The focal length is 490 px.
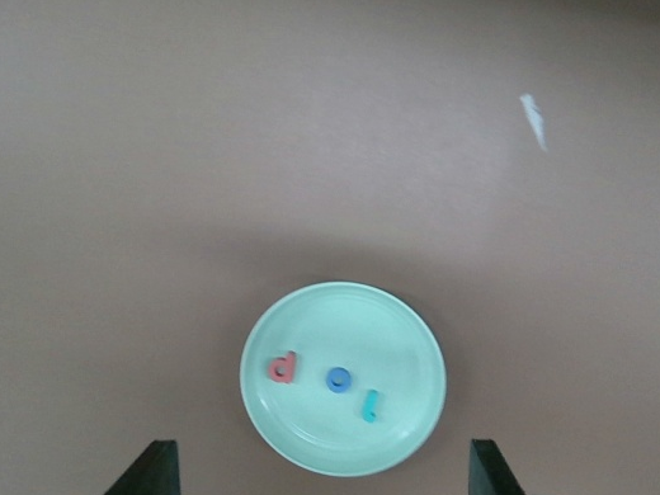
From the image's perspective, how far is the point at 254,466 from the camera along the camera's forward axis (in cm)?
51.8

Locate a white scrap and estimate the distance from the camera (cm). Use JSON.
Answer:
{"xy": [534, 122], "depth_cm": 44.7}

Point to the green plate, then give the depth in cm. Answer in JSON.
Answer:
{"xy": [326, 434], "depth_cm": 50.1}

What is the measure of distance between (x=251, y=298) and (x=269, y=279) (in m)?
0.03

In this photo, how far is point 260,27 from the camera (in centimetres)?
46.5

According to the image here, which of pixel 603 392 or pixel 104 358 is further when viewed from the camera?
pixel 104 358

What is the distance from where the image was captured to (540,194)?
45.4cm

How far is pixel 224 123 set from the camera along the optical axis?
48.0cm

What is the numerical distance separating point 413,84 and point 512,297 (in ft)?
0.73

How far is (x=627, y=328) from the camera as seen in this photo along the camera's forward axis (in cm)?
45.9

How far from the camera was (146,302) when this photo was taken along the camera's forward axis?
510 mm

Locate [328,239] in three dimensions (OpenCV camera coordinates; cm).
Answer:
(-0.1, -0.8, 48.2)

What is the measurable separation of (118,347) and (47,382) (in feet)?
0.30

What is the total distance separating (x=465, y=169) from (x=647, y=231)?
0.18m

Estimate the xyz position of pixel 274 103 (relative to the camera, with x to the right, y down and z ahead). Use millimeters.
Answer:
(-51, -136, 472)

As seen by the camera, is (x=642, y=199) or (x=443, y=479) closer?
(x=642, y=199)

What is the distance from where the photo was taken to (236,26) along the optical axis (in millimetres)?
468

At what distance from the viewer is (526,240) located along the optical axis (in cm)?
46.1

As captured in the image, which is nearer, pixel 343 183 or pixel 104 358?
pixel 343 183
